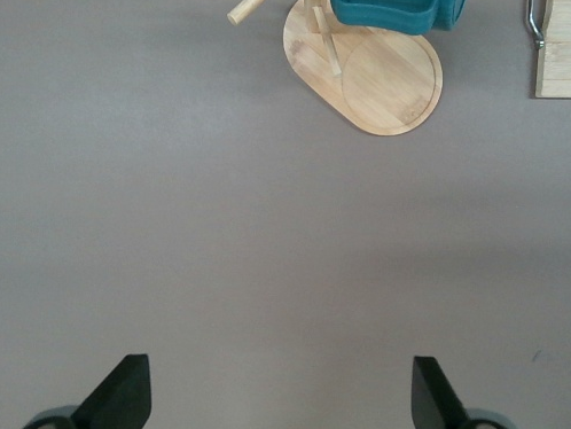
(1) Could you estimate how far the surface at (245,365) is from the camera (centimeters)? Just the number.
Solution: 63.7
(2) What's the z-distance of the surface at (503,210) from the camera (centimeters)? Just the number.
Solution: 58.2
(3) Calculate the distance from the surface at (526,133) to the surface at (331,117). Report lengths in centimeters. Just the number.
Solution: 25.7
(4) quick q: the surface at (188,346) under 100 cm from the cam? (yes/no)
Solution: yes
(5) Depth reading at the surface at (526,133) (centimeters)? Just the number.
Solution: 56.5
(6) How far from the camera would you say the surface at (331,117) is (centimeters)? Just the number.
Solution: 57.8
